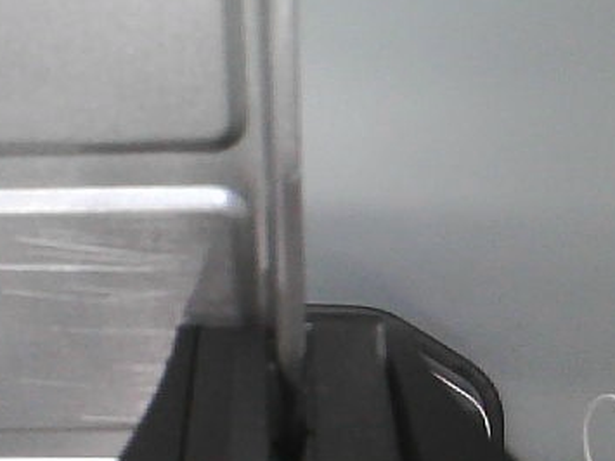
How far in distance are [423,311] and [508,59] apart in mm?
311

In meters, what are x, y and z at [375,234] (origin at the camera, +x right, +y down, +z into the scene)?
(0.079, 0.005, 1.005)

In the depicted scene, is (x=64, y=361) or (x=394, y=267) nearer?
(x=64, y=361)

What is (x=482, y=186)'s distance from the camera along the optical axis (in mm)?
1003

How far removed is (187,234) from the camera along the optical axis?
12.2cm

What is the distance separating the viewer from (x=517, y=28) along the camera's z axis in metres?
0.834

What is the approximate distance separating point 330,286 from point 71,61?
0.888 metres

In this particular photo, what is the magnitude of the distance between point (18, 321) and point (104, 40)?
45 mm

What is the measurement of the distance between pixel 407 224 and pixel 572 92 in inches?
9.53

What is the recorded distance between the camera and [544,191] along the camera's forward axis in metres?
1.002

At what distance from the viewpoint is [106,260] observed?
0.405 feet

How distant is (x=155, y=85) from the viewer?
0.114m

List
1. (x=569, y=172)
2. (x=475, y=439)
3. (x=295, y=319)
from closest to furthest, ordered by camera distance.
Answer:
(x=475, y=439)
(x=295, y=319)
(x=569, y=172)

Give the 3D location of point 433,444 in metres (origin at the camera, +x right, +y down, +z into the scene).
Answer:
(0.013, 0.022, 0.091)

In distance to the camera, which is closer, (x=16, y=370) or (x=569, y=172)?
(x=16, y=370)

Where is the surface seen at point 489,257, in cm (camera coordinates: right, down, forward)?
(21.0, 3.0, 100.5)

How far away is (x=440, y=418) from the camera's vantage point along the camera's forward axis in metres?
0.096

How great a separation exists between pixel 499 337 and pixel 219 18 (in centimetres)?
94.4

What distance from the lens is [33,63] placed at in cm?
11.2

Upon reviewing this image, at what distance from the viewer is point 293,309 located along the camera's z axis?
0.122 m

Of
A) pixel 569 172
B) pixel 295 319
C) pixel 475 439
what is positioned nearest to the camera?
pixel 475 439

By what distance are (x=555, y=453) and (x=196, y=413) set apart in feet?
3.261

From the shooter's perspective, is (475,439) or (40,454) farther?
(40,454)
